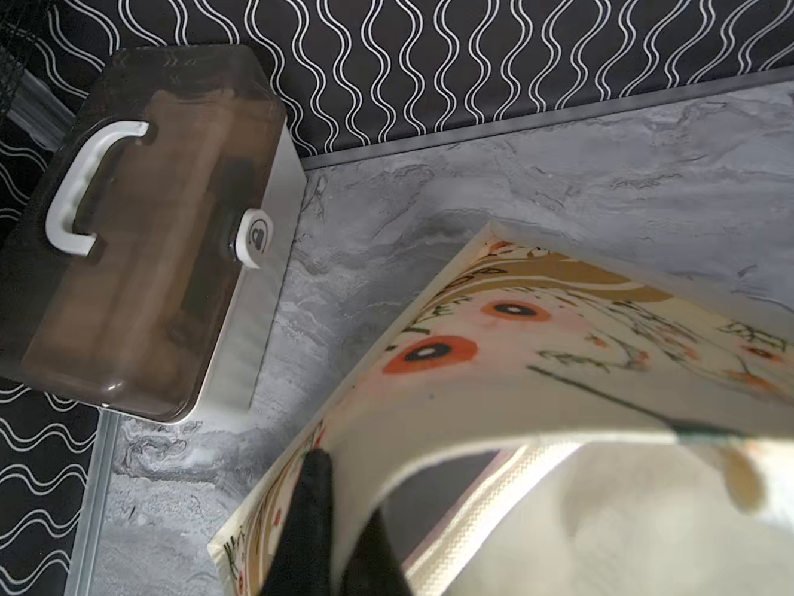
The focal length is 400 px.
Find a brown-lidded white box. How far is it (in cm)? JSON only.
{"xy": [147, 224], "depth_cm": 33.1}
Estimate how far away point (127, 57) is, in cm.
43.4
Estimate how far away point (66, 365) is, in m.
0.289
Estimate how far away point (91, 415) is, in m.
0.531
